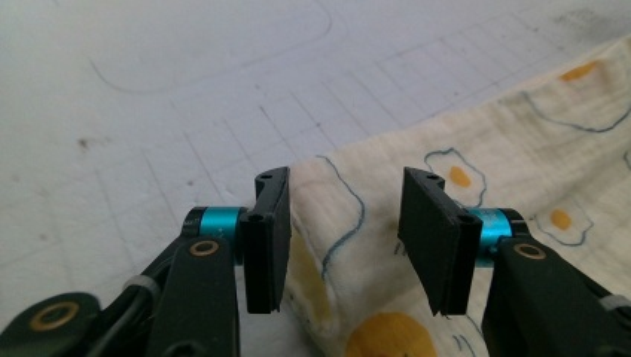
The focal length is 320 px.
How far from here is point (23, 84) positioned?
6.07 inches

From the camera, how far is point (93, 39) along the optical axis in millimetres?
176

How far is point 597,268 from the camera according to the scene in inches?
5.46

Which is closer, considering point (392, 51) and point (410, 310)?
point (410, 310)

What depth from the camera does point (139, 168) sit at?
139 millimetres

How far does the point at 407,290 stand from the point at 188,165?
0.103 m

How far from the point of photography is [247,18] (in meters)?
0.204

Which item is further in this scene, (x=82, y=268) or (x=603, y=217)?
(x=603, y=217)

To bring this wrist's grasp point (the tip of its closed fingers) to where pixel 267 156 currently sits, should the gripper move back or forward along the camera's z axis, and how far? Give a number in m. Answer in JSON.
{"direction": "forward", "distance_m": 0.037}

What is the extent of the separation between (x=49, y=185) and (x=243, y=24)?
0.446ft

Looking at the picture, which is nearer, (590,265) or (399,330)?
(399,330)

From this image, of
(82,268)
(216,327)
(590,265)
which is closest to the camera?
(216,327)

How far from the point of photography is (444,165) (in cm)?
13.7

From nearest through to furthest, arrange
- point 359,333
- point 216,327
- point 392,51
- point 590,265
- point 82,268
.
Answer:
point 216,327
point 359,333
point 82,268
point 590,265
point 392,51

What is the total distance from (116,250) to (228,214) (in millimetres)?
68

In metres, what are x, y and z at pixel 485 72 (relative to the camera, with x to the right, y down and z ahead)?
(0.111, -0.069, 0.209)

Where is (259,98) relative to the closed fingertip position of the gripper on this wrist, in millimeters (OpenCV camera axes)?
(-39, -49, 56)

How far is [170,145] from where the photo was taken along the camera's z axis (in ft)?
0.482

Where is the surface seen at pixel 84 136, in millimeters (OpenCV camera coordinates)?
(-104, -19, 143)

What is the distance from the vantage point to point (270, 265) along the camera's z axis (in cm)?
7.3

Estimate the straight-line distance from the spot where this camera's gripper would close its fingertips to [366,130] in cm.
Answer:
6.5

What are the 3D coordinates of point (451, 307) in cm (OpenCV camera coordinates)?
(3.1, 3.0, 7.4)

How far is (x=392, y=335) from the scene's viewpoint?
95mm

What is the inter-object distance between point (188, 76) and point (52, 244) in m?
0.099

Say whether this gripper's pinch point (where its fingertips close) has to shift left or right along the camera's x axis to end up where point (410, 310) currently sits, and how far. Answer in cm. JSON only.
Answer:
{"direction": "right", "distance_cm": 2.0}

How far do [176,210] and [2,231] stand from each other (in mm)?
60

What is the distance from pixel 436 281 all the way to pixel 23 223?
146 mm
